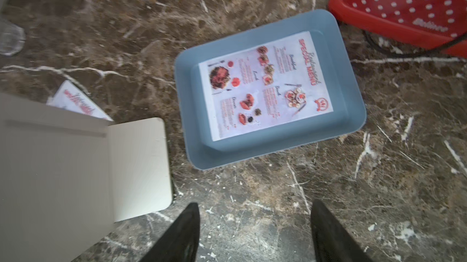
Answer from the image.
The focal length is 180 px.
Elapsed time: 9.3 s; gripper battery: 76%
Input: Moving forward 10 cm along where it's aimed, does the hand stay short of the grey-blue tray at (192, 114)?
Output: yes
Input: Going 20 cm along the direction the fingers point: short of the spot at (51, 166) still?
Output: no
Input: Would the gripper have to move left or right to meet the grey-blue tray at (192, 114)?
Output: left
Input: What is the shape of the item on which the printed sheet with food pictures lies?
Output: It is a rectangle with rounded corners.
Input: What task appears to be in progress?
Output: Possibly arranging or picking up tabletop items.
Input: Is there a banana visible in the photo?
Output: No, there is not.
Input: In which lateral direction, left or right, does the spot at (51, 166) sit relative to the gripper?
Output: left
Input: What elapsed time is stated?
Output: The stated elapsed time is 9.3 s.
